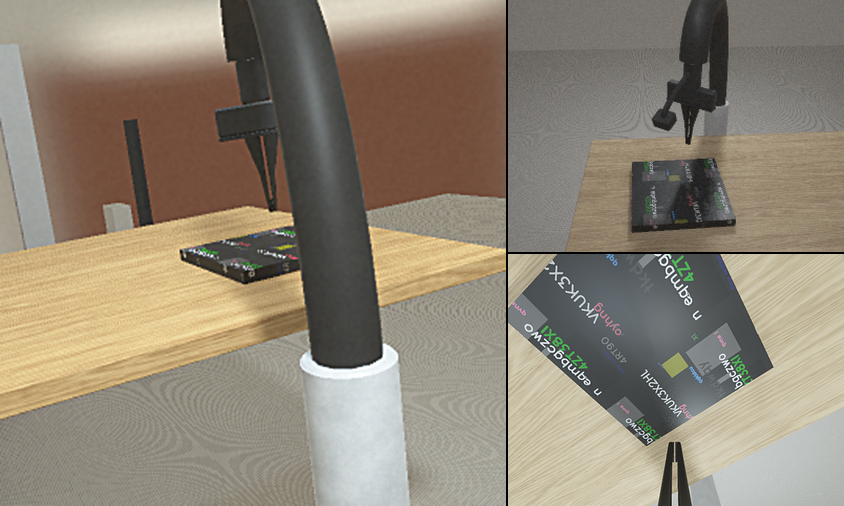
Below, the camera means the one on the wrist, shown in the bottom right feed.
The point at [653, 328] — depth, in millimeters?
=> I'd estimate 173 mm.
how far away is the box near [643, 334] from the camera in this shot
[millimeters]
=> 175 mm from the camera.
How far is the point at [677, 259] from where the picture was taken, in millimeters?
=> 149 mm, roughly.
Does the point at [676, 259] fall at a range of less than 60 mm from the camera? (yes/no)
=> No.
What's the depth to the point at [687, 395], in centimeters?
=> 21.0 cm.
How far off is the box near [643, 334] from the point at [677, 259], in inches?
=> roughly 3.3 in
